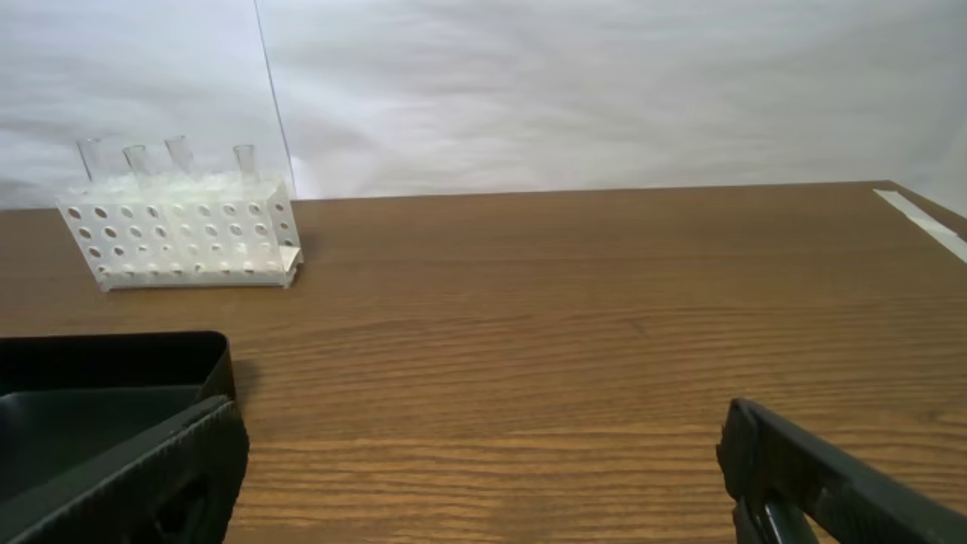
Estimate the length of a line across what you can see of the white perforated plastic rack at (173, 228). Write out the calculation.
Actual size ≈ 19.0 cm
Edge pixels: (62, 215), (291, 212)
Size in pixels = sqrt((291 - 62)^2 + (215 - 212)^2) = 229 px
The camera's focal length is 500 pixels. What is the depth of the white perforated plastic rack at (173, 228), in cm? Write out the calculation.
Distance = focal length * actual size / size in pixels = 500 * 19.0 / 229 = 41.5 cm
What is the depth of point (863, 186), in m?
0.634
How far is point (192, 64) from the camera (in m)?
0.533
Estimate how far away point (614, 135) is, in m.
0.599
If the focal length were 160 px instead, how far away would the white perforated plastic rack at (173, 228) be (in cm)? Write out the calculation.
Distance = focal length * actual size / size in pixels = 160 * 19.0 / 229 = 13.3 cm
